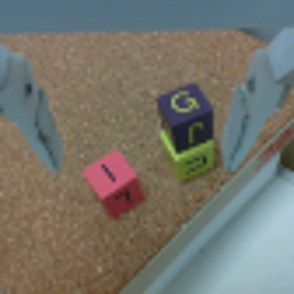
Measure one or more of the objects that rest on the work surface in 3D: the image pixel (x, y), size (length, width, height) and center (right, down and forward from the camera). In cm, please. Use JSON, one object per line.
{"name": "red letter cube", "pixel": [117, 187], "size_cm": [3.6, 3.6, 3.7], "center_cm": [-2.7, 3.3, 30.9]}
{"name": "lime green cube", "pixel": [194, 162], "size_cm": [4.3, 2.6, 3.7], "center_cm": [3.2, 1.2, 31.0]}

